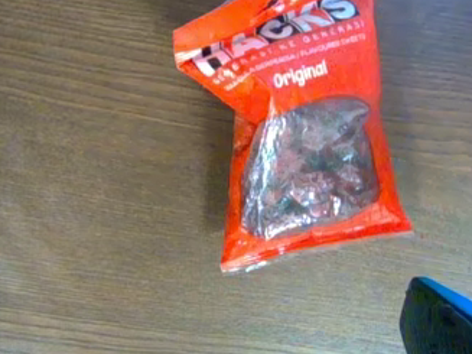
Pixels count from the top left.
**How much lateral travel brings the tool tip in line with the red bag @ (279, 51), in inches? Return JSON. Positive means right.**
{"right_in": 2.0}

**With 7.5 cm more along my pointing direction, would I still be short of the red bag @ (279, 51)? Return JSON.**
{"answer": true}

